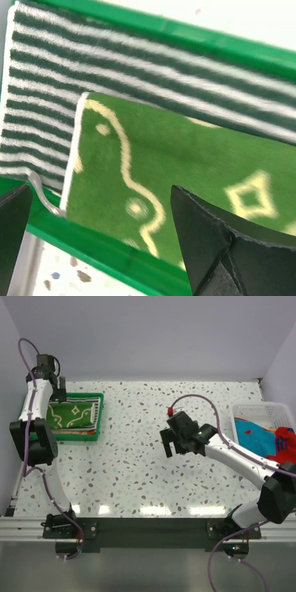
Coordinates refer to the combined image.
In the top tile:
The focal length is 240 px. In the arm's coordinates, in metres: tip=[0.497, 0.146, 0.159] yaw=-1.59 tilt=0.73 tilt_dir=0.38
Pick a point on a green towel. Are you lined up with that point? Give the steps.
Green towel: pixel (121, 166)
Spot straight below the gripper: (129, 164)
Error right in the image ≈ -0.007 m
Error up in the image ≈ -0.002 m
Image right, in the arm's axes = (cos(yaw), sin(yaw)) = (cos(-1.59), sin(-1.59)) = (-0.019, -1.000)
Image up, in the arm's axes = (-sin(yaw), cos(yaw)) = (1.000, -0.019)
Move = error right × image right + error up × image up = -0.007 × (-0.019, -1.000) + (-0.002) × (1.000, -0.019) = (-0.002, 0.007) m
Goal = tip + move = (0.497, 0.146) + (-0.002, 0.007) = (0.495, 0.153) m
Distance to move = √((-0.002)² + 0.007²) = 0.007 m
Lined up (within 0.02 m)? 0.007 < 0.02, so yes
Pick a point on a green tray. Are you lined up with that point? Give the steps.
Green tray: pixel (189, 35)
Spot straight below the gripper: (129, 164)
Error right in the image ≈ 0.045 m
Error up in the image ≈ 0.104 m
Image right, in the arm's axes = (cos(yaw), sin(yaw)) = (cos(-1.59), sin(-1.59)) = (-0.019, -1.000)
Image up, in the arm's axes = (-sin(yaw), cos(yaw)) = (1.000, -0.019)
Move = error right × image right + error up × image up = 0.045 × (-0.019, -1.000) + 0.104 × (1.000, -0.019) = (0.103, -0.047) m
Goal = tip + move = (0.497, 0.146) + (0.103, -0.047) = (0.600, 0.099) m
Distance to move = √(0.103² + (-0.047)²) = 0.113 m
Lined up (within 0.02 m)? 0.113 ≥ 0.02, so no
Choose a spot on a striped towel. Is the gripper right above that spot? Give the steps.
Striped towel: pixel (47, 80)
Spot straight below the gripper: (129, 164)
Error right in the image ≈ -0.087 m
Error up in the image ≈ 0.076 m
Image right, in the arm's axes = (cos(yaw), sin(yaw)) = (cos(-1.59), sin(-1.59)) = (-0.019, -1.000)
Image up, in the arm's axes = (-sin(yaw), cos(yaw)) = (1.000, -0.019)
Move = error right × image right + error up × image up = -0.087 × (-0.019, -1.000) + 0.076 × (1.000, -0.019) = (0.078, 0.086) m
Goal = tip + move = (0.497, 0.146) + (0.078, 0.086) = (0.575, 0.232) m
Distance to move = √(0.078² + 0.086²) = 0.116 m
Lined up (within 0.02 m)? 0.116 ≥ 0.02, so no
